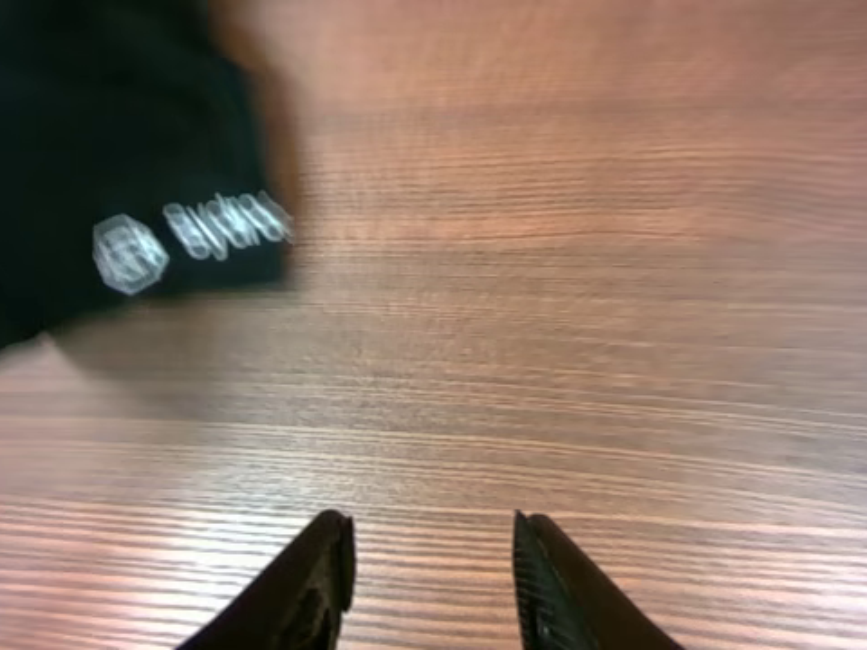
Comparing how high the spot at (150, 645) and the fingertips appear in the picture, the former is lower.
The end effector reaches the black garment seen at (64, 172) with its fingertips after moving 17 centimetres left, 2 centimetres up and 20 centimetres forward.
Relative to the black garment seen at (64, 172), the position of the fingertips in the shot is lower.
